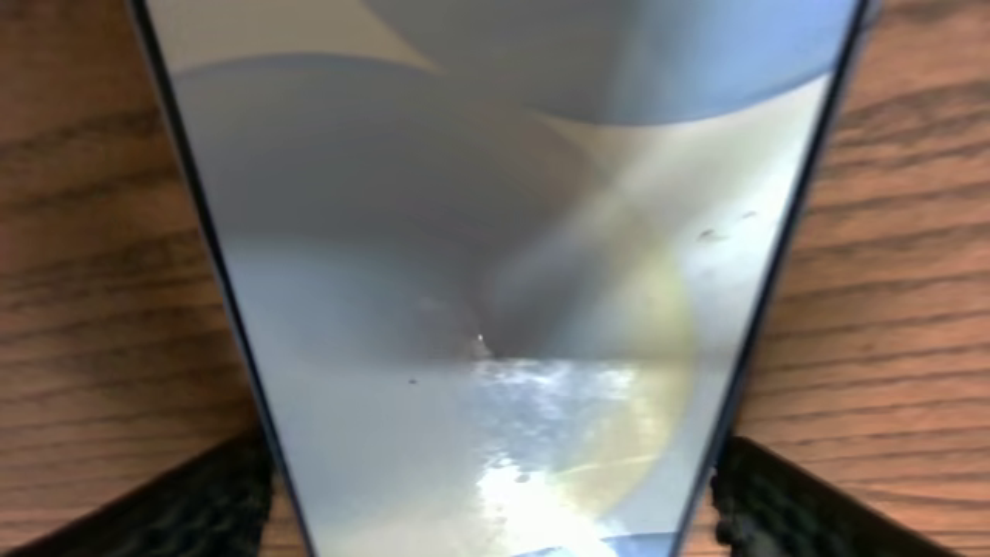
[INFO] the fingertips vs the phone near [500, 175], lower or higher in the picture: lower
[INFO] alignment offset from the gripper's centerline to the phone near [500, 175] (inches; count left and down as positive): -0.1, -2.2
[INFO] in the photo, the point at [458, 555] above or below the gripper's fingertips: below
